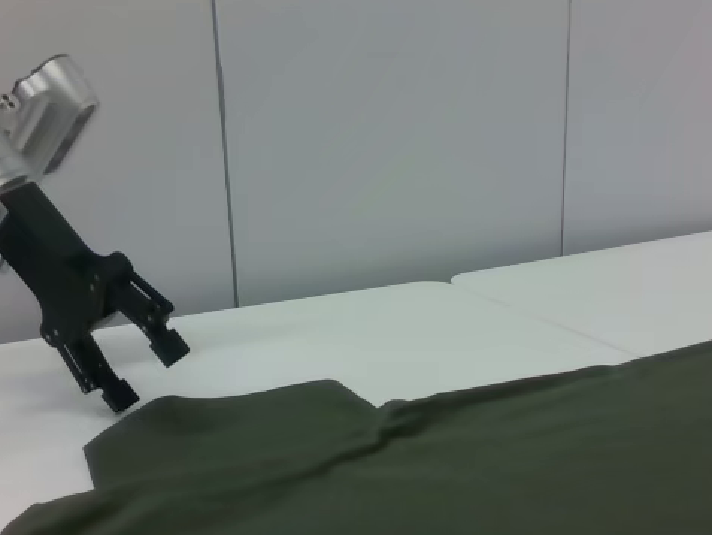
The point at [421, 399] vs the point at [433, 326], which is nearer the lens?
The point at [421, 399].

So how far away from us is the point at [179, 392] in this picture?
0.638 m.

closer to camera: the point at [608, 14] or the point at [215, 441]?
The point at [215, 441].

Depth estimate for the point at [278, 281], please.
0.915 m.

In this image, is the point at [512, 241] over 2.3 m away from the camera? Answer yes or no.
No.

